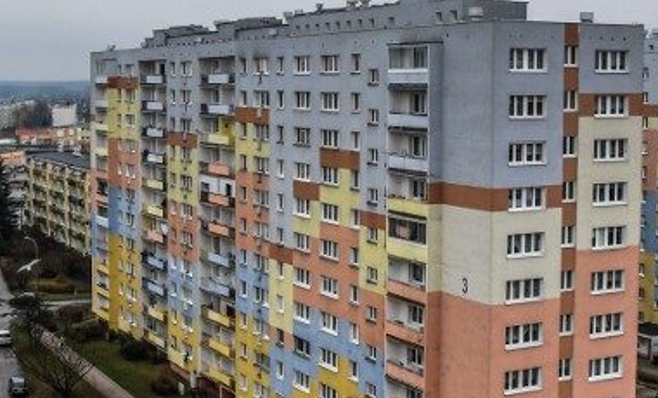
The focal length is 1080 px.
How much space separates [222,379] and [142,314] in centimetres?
1404

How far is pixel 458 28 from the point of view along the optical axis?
3976 cm

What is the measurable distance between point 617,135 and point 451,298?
902cm

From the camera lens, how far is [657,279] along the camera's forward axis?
75.1 metres

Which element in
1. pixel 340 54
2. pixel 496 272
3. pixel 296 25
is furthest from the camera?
pixel 296 25

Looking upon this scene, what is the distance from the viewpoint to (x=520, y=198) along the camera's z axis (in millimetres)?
39363

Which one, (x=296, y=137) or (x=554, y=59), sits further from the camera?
(x=296, y=137)

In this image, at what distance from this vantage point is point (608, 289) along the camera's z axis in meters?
42.0

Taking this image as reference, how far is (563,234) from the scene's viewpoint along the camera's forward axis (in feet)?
133

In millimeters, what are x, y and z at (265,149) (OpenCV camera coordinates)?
(-3202, -2493, 54779)

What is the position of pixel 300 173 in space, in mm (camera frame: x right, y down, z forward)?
(-1368, -1196, 51682)

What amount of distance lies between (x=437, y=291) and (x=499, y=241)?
3900mm

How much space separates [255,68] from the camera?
5586cm

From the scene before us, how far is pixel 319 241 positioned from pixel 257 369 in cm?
968

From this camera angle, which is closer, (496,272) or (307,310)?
(496,272)

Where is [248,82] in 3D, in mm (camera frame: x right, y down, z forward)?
(-4199, -6080, 56518)

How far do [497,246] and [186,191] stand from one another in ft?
96.9

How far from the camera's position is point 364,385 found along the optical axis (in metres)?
46.4

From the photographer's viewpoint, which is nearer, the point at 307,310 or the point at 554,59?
the point at 554,59

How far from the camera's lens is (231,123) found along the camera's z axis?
5901 centimetres

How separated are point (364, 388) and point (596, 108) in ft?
50.4

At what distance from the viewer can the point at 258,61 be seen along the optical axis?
182ft

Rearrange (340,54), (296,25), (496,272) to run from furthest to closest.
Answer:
1. (296,25)
2. (340,54)
3. (496,272)
